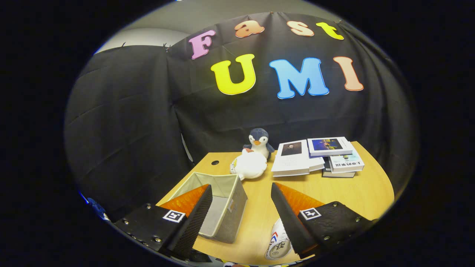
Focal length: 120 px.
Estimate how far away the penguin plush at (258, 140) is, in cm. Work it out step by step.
True size: about 16.0 cm
Edge pixels: (248, 136), (274, 148)
Apparent size = sqrt((274 - 248)^2 + (148 - 136)^2) = 29 px
Distance from the camera = focal length * true size / apparent size = 120 * 16.0 / 29 = 66.2 cm
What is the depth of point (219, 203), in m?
0.428
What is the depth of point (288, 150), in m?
0.616
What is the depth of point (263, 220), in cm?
32.3
